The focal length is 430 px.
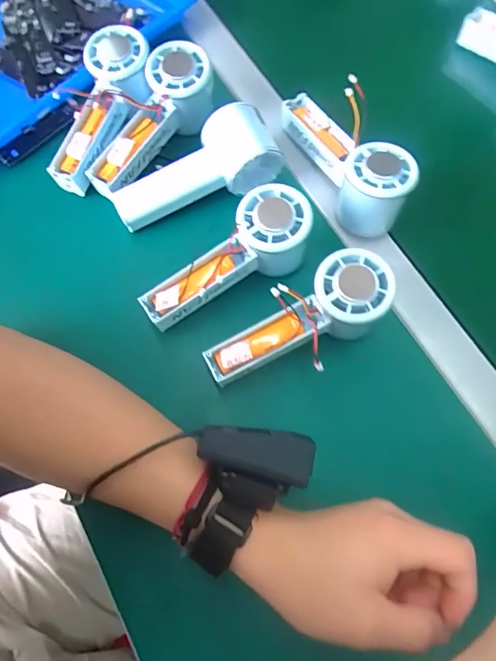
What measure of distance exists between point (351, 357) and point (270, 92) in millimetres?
300

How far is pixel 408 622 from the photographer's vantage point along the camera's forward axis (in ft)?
0.765

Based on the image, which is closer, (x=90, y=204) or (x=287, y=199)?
(x=287, y=199)

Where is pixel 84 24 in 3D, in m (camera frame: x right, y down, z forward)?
(-0.171, -0.321, 0.454)

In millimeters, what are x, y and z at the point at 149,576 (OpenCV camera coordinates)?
(-68, 169, 298)

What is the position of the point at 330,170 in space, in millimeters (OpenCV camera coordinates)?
(75, -146, 397)

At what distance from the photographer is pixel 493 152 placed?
22.29 inches

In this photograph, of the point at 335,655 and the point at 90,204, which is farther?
the point at 90,204

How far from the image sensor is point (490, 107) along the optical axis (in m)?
0.524

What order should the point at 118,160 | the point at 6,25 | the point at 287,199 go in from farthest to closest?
the point at 6,25
the point at 118,160
the point at 287,199

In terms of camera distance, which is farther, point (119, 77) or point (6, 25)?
point (6, 25)

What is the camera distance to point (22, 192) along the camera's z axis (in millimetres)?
413

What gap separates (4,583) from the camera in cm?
42.5

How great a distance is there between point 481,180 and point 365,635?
1.992ft

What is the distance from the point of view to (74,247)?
0.397 metres

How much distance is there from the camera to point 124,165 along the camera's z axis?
385mm

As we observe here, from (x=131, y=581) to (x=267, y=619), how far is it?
96 millimetres

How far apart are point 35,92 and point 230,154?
0.228 meters

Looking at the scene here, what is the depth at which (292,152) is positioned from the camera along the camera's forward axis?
0.430 m

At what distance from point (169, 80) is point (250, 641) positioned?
0.431m

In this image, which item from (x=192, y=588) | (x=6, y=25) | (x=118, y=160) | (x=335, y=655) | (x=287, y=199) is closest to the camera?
(x=335, y=655)

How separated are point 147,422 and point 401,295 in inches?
9.79

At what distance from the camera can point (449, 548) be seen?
0.239 meters
